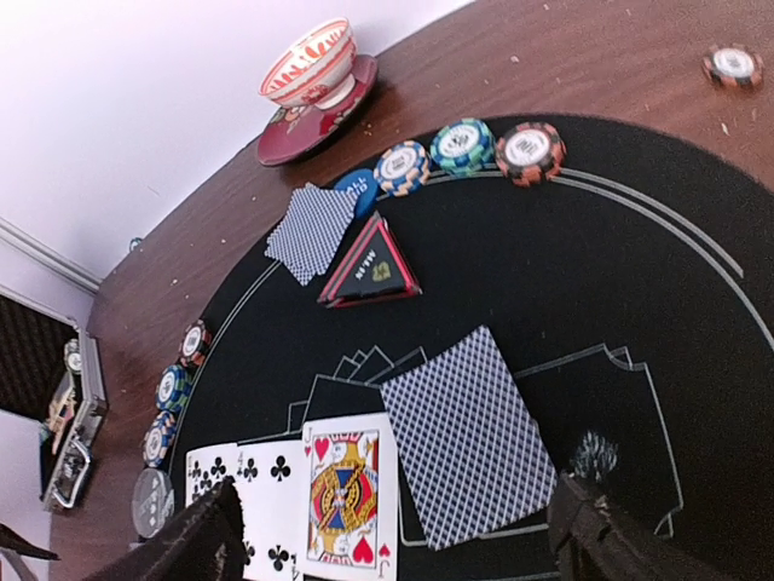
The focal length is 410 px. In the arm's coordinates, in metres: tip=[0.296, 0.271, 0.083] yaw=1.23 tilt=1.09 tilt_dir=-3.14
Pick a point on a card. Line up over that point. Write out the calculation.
Card: pixel (351, 490)
Spot straight below the gripper: (503, 507)
Gap right in the image ≈ -0.076 m
Gap up in the image ≈ 0.012 m
Image right, in the arm's axes = (cos(yaw), sin(yaw)) = (cos(1.23), sin(1.23)) = (0.334, 0.942)
Image up, in the arm's axes = (-sin(yaw), cos(yaw)) = (-0.942, 0.334)
Move = gap right · image right + gap up · image up = -0.076 · (0.334, 0.942) + 0.012 · (-0.942, 0.334) = (-0.037, -0.068) m
Goal = tip + move = (0.296, 0.271) + (-0.037, -0.068) = (0.259, 0.203) m
Length of the move = √((-0.037)² + (-0.068)²) = 0.077 m
Lined up before the move (within 0.02 m)? 0.077 ≥ 0.02, so no
